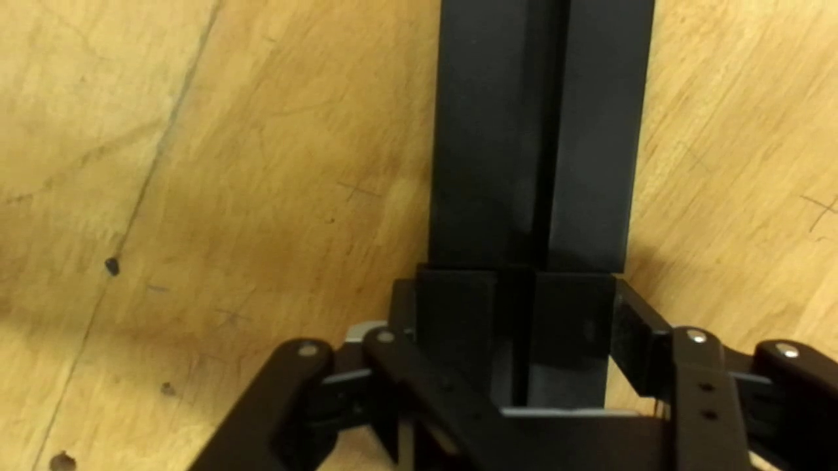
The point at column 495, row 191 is 0.016 m above the table.
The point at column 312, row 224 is 0.000 m above the table.
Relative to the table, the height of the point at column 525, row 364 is 0.021 m.
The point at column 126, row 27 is 0.000 m above the table.
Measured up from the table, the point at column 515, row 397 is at 0.016 m.
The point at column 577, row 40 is 0.016 m above the table.
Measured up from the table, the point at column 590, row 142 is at 0.016 m.
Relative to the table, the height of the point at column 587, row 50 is 0.016 m.
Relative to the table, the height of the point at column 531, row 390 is 0.023 m.
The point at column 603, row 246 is 0.018 m above the table.
